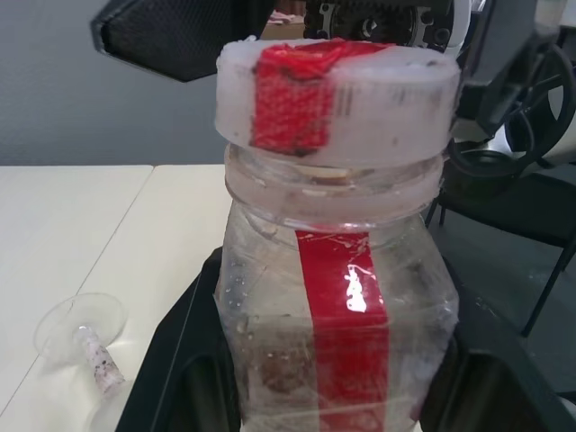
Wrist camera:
Question: From this vantage point, how far off is the spot at pixel (438, 257)? (in millimetres) Leave out the unit.
Answer: 67

Question: 30 millimeters: is the spot at pixel (236, 298) farther than that from the camera?
Answer: yes

Question: The spot at pixel (184, 72) or the spot at pixel (445, 375): which one is nearer the camera?
Answer: spot at pixel (445, 375)

